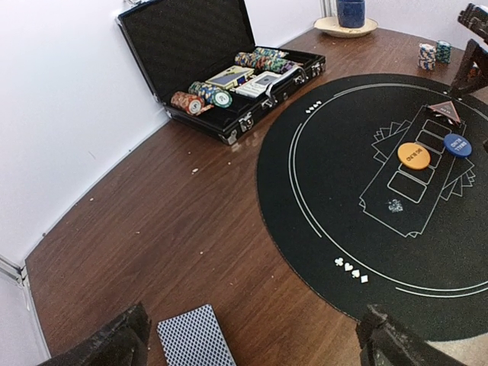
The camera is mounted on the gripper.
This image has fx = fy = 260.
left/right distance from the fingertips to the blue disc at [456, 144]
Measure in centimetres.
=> 30.4 cm right, more or less.
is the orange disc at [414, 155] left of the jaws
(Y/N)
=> N
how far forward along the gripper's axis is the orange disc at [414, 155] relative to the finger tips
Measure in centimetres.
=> I'd say 23.4 cm.
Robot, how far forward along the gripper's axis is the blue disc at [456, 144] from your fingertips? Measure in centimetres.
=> 23.7 cm in the pointing direction.
